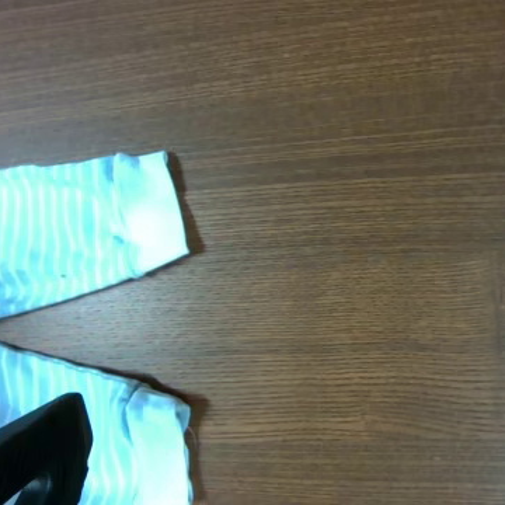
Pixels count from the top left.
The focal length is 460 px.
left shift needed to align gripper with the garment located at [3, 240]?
yes
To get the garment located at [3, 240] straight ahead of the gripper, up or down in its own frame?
You'd move down.
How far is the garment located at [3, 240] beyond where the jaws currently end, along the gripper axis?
About 195 mm, forward only.
